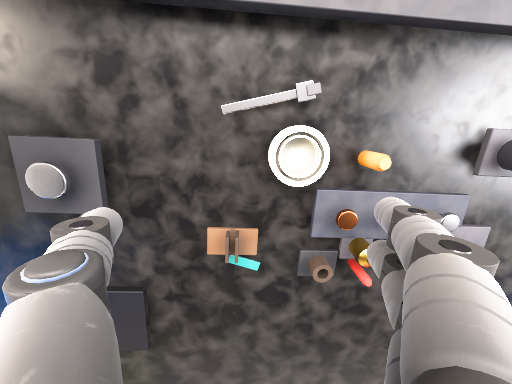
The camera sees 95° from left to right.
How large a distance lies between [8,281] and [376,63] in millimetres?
446

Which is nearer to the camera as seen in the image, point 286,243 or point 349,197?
point 349,197

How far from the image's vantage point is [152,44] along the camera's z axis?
33.2 cm

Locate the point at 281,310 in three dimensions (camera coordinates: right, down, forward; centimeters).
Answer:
(5.2, 24.1, 47.5)

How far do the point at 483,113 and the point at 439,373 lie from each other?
513mm

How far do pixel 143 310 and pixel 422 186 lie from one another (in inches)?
22.01

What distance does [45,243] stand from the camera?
0.407 m

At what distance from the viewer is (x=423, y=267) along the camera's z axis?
0.245ft

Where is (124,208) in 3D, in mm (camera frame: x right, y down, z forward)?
(-224, 28, 397)

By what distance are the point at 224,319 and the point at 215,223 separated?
211 millimetres

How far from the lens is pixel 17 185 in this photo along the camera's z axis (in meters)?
0.376

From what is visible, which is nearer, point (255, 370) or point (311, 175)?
point (311, 175)

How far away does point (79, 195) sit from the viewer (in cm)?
36.9

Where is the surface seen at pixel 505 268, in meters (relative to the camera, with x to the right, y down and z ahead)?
(0.511, 0.157, 0.478)

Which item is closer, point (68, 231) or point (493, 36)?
point (68, 231)

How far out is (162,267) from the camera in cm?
43.3

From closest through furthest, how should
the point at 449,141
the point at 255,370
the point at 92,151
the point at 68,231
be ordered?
the point at 68,231
the point at 92,151
the point at 449,141
the point at 255,370

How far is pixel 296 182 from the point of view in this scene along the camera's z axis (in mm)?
370

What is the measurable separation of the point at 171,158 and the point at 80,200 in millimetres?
157

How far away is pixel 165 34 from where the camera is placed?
0.330m

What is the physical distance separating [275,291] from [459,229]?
362 millimetres

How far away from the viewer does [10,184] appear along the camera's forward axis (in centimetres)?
37.5

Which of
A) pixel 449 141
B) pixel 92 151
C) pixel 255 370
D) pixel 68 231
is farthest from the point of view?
pixel 255 370
